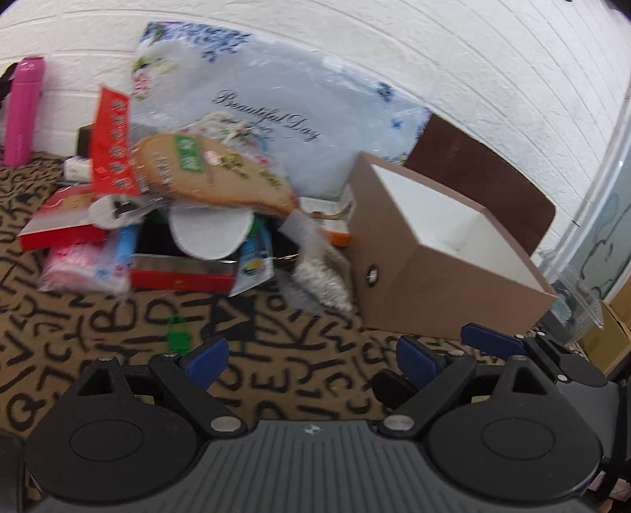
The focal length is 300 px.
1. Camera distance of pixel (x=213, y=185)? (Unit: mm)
Roughly 229 mm from the viewpoint.
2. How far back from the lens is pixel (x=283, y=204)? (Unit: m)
Around 0.320 m.
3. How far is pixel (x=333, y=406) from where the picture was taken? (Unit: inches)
8.6 in.
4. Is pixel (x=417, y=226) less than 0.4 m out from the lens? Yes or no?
No
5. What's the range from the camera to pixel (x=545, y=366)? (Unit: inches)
It's about 5.2 in away.
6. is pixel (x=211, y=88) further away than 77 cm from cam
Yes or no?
No
